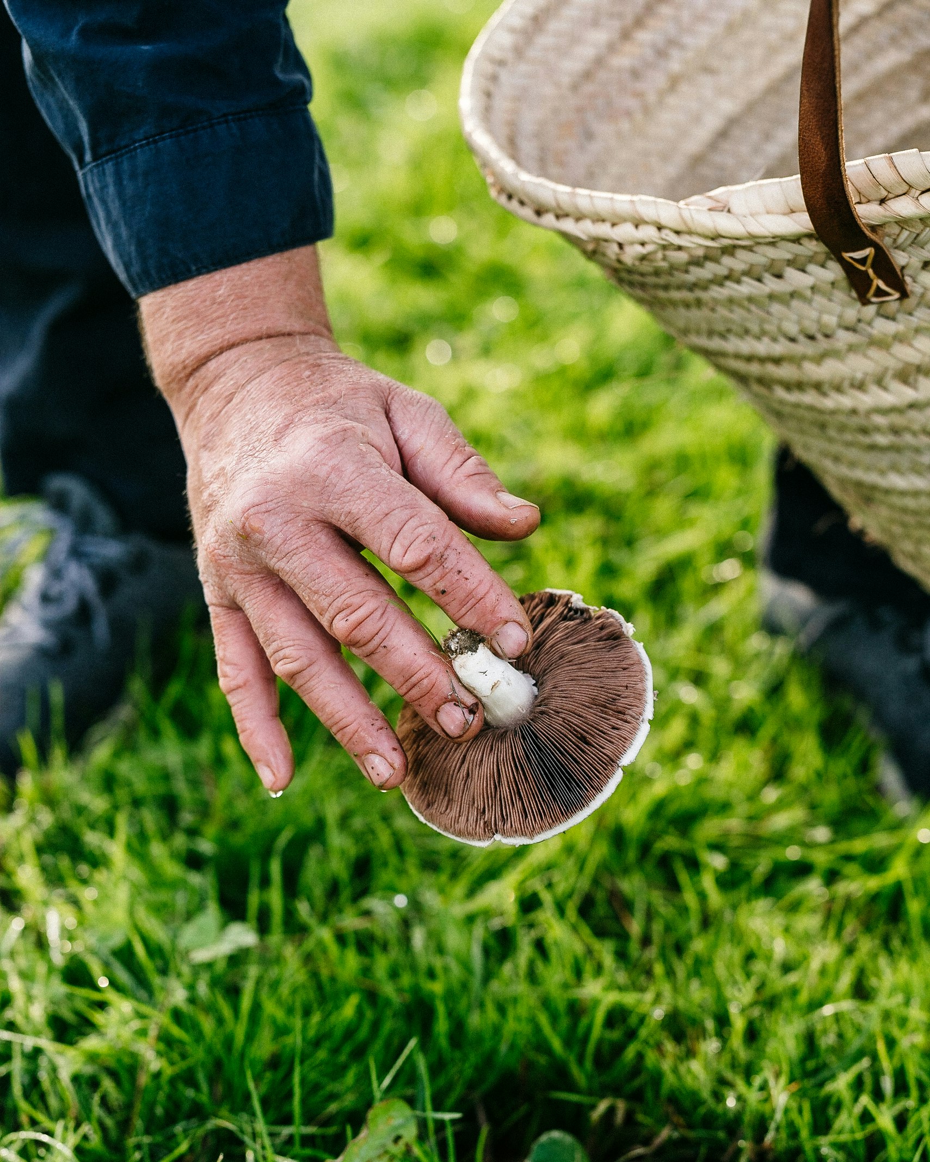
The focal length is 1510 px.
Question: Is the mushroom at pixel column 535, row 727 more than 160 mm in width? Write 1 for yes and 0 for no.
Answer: 0

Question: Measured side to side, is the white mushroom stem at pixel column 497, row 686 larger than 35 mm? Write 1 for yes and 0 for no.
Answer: 0

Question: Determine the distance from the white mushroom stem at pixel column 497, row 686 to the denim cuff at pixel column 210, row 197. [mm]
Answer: 201 mm

